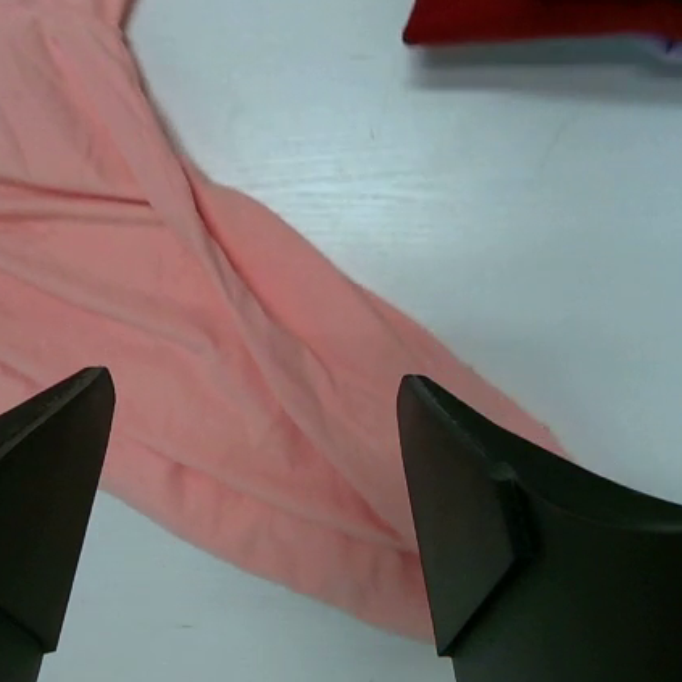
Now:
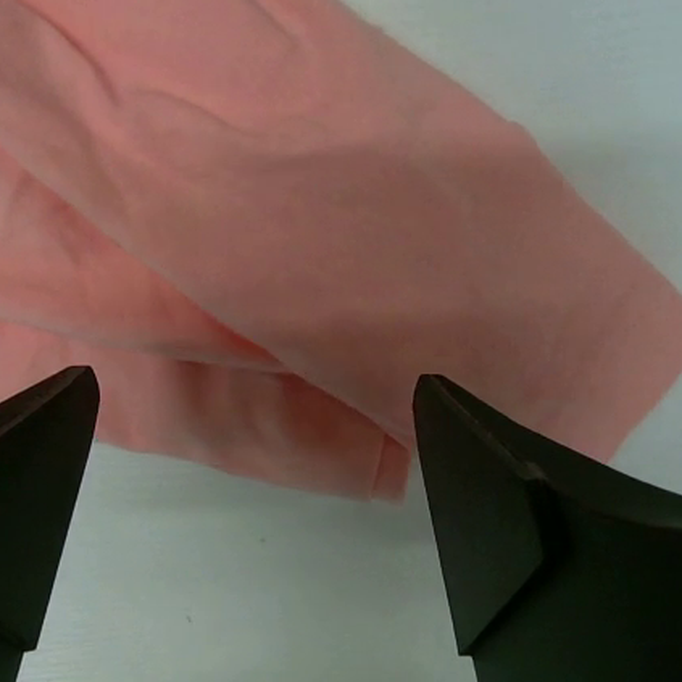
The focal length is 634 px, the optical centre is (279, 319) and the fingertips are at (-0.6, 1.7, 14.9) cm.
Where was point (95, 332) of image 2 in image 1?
[291, 507]
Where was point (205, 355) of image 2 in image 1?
[355, 531]
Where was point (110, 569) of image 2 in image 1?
out of view
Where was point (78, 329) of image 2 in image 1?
[282, 504]
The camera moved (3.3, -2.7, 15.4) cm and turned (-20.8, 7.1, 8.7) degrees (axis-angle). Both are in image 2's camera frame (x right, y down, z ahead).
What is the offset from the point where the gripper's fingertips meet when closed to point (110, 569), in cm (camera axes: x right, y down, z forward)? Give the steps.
Match in image 1: out of view, so can't triangulate
Depth by eye ≈ 23.9 cm
Right of the camera = (x − centre x) × depth / focal length = (110 − 279) × 23.9 / 634 = -6.4 cm
Down from the camera = (y − centre y) × depth / focal length = (569 − 319) × 23.9 / 634 = 9.4 cm
Offset = (right, down, depth) − fingertips = (-6.4, 9.4, 23.9) − (-0.6, 1.7, 14.9) = (-5.8, 7.7, 9.0) cm
Between the fingers? no
